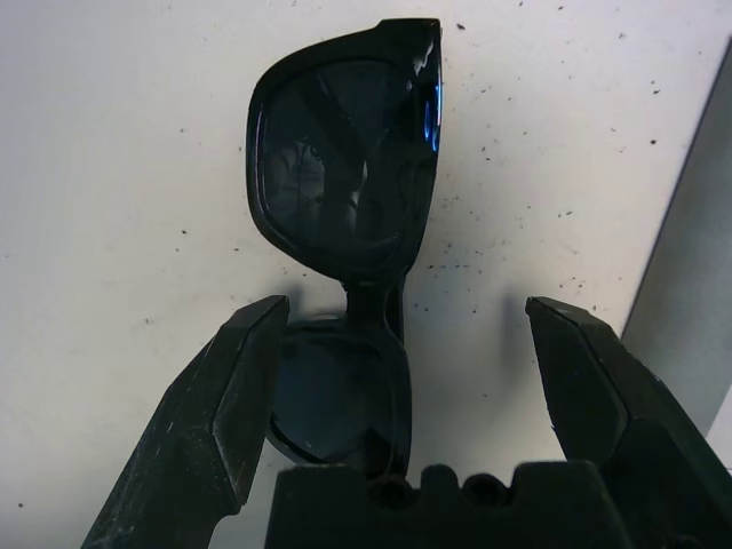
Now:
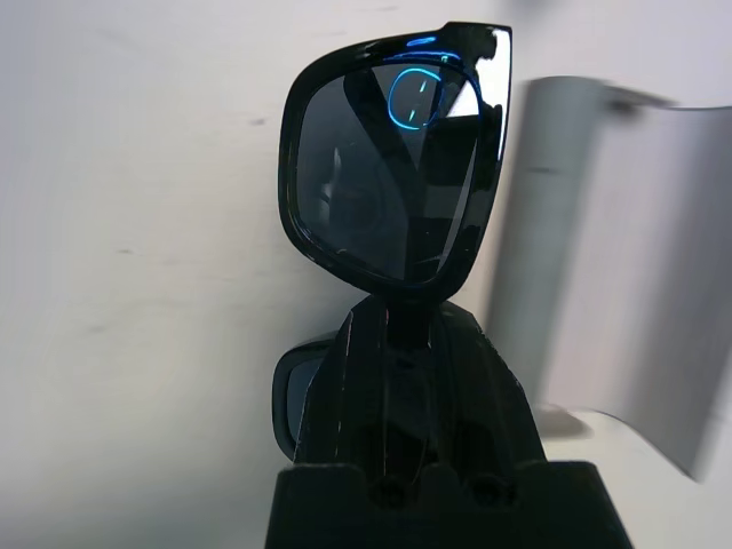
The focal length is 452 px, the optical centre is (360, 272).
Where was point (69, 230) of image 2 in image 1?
[139, 216]
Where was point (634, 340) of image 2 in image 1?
out of view
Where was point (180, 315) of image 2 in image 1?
hidden
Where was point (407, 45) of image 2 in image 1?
moved
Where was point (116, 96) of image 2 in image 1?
[203, 52]
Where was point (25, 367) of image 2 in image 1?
[86, 368]
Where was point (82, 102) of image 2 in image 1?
[163, 58]
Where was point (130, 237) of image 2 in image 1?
[210, 228]
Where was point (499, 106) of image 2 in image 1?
moved
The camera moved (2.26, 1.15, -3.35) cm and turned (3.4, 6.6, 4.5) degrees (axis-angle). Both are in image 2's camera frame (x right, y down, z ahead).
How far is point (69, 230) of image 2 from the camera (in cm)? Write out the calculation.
In image 1: (139, 216)
Lens distortion: small
With the camera's turn undone = (139, 216) rotated by (-3.4, -6.6, -4.5) degrees = (69, 261)
Parallax in y = 261 - 230 = 31 px
Pixels from centre = 261 - 272 = -11 px
Depth = (focal length × move down - pixels from centre × move ahead) / parallax = (452 × 1.15 - (-11) × (-3.35)) / 31 = (519.8 - 36.85) / 31 = 482.95 / 31 = 15.6 cm
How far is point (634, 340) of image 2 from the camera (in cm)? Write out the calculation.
In image 1: out of view, so can't triangulate
Depth by eye ≈ 22.4 cm
